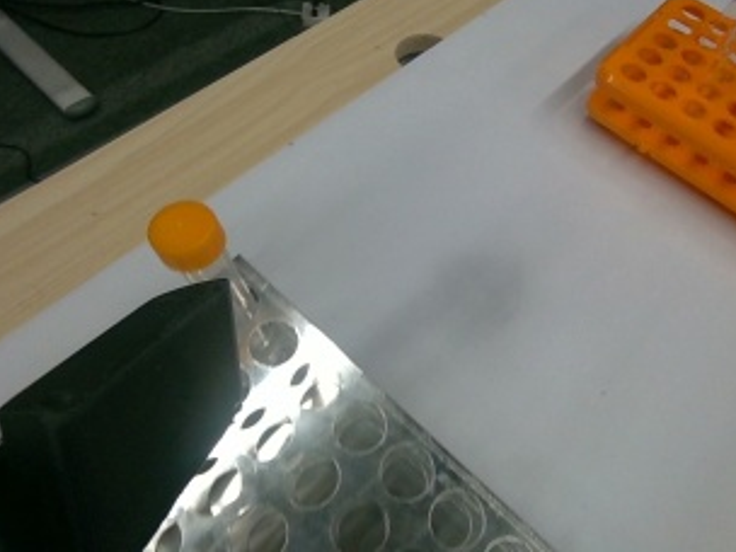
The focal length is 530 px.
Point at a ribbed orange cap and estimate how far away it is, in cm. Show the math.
Position in the image: (187, 231)
Edge pixels: (171, 204), (202, 267)
Span in the image = √((202 - 171)² + (267 - 204)²) = 70 px
Real span ≈ 2.2 cm
Depth = focal length · real span / span in the image = 530 · 2.2 / 70 = 16.7 cm
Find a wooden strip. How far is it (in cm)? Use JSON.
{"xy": [32, 248], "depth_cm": 30.9}
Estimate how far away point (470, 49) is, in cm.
40.2
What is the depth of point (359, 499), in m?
0.18
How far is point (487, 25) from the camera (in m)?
0.42
